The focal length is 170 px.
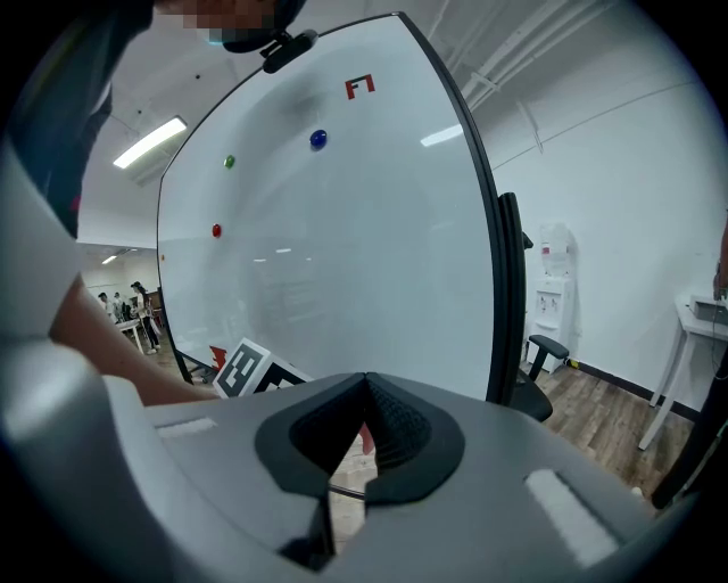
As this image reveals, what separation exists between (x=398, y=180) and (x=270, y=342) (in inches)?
13.57

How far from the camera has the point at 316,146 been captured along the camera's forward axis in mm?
202

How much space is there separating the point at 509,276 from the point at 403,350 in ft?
0.548

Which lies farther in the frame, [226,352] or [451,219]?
[226,352]

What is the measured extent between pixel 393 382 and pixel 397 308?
0.432ft

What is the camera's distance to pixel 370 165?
0.618ft

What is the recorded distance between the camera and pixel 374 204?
7.76 inches

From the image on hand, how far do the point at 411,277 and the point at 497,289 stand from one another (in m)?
0.112

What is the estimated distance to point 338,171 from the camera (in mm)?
200

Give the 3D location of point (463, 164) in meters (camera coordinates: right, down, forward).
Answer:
(0.114, -0.142, 0.159)

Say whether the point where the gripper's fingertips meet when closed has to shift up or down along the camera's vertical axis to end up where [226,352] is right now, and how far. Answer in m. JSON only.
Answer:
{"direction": "down", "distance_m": 0.124}

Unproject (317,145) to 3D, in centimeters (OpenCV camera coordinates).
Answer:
(-6.8, -20.4, 20.1)

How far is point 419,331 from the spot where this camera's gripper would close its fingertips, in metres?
0.130

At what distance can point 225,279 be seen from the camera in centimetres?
31.9

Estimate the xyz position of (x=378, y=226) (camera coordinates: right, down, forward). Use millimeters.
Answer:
(16, -73, 201)

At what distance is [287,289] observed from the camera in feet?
0.852

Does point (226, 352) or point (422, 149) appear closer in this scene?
point (422, 149)

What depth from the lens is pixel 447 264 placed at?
187 millimetres

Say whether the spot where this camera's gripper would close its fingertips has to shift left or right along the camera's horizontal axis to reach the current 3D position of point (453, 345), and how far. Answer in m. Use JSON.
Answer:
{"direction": "right", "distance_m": 0.121}

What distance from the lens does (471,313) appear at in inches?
7.42

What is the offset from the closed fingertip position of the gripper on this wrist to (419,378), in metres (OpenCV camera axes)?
(0.084, 0.079, 0.117)

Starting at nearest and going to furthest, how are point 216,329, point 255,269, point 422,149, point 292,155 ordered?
point 422,149 → point 292,155 → point 255,269 → point 216,329

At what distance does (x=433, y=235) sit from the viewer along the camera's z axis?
0.185 m

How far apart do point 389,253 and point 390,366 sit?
0.516ft

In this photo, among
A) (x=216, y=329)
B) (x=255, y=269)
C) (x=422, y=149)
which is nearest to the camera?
(x=422, y=149)

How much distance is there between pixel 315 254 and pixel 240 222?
0.187 meters

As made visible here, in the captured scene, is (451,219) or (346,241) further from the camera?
(346,241)
